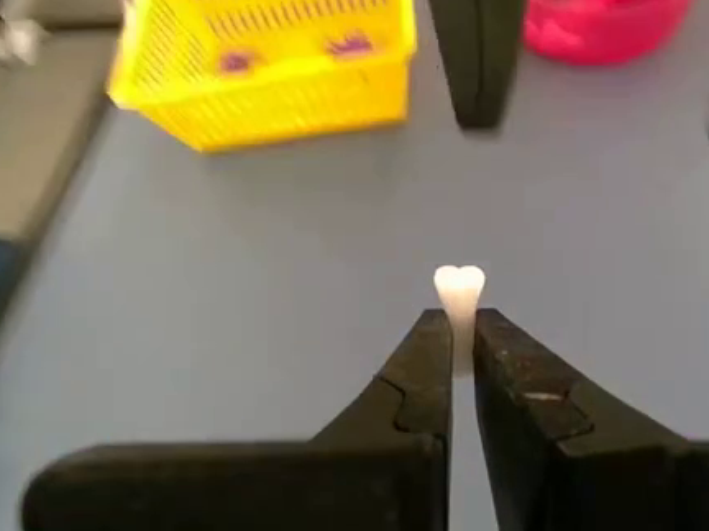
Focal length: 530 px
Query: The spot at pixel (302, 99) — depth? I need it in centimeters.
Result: 27.2 cm
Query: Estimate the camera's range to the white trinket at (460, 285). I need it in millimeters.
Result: 104 mm
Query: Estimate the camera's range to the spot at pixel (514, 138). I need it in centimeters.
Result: 27.4 cm
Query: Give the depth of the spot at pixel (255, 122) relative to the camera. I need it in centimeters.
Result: 29.1 cm
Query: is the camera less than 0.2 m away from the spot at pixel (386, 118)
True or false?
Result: False
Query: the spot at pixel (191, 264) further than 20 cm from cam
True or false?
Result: True
